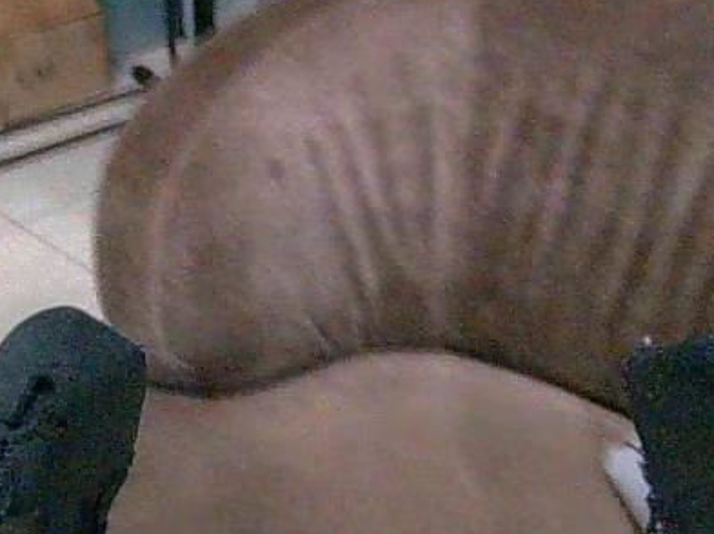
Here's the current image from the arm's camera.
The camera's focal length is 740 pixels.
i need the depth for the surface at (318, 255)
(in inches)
About 25.6 inches.
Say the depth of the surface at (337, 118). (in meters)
Its depth is about 0.626 meters.
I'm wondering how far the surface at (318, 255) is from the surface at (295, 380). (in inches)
I'd say 4.9 inches.
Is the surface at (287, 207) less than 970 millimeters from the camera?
Yep.
